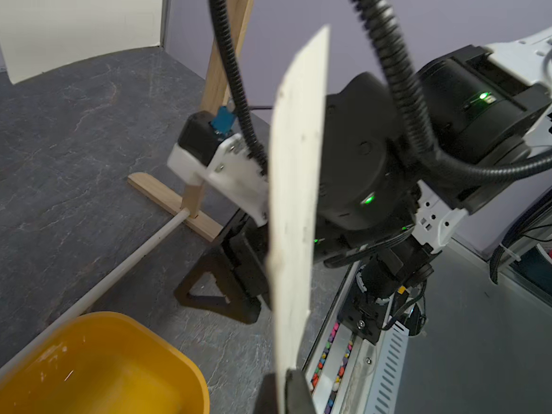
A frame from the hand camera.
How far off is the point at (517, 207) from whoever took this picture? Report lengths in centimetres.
Approx. 68 centimetres.
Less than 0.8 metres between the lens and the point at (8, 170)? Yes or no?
Yes.
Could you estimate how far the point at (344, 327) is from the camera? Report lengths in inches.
Approx. 19 inches.
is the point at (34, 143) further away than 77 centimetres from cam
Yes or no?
No.
